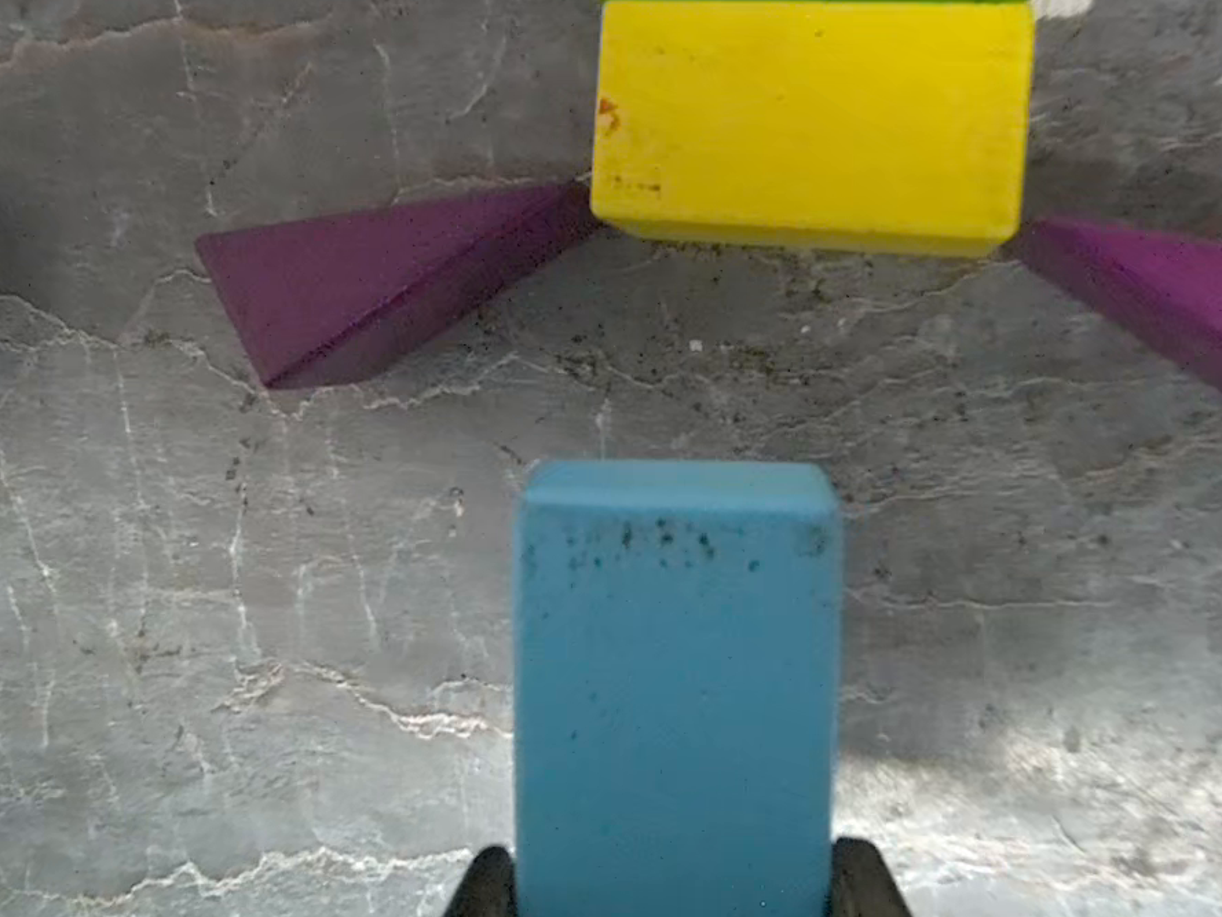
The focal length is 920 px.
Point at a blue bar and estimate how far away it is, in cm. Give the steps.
Position in the image: (672, 562)
Opposite edges: (518, 858), (829, 858)
Size in pixels = 829 - 518 = 311 px
Actual size ≈ 2.8 cm
Distance from the camera = focal length · actual size / size in pixels = 920 · 2.8 / 311 = 8.3 cm
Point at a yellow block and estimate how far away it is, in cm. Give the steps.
Position in the image: (829, 127)
Opposite edges: (597, 108), (1026, 131)
Size in pixels = √((1026 - 597)² + (131 - 108)²) = 430 px
Actual size ≈ 5.9 cm
Distance from the camera = focal length · actual size / size in pixels = 920 · 5.9 / 430 = 12.6 cm
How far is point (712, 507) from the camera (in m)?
0.079
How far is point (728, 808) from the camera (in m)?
0.082
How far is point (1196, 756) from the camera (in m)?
0.147
